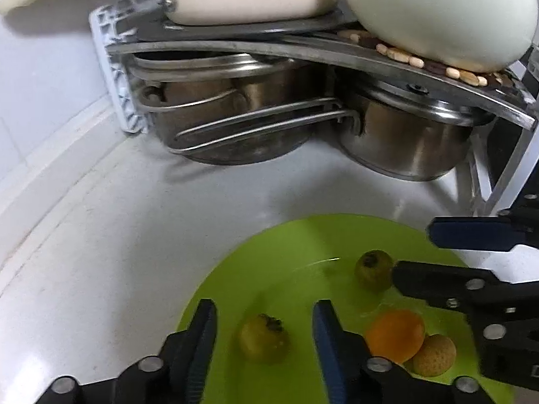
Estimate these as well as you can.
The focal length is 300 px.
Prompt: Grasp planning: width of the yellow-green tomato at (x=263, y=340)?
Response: 2.8 cm

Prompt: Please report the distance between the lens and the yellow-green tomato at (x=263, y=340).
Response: 15.8 cm

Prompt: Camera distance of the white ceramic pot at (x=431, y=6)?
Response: 12.1 cm

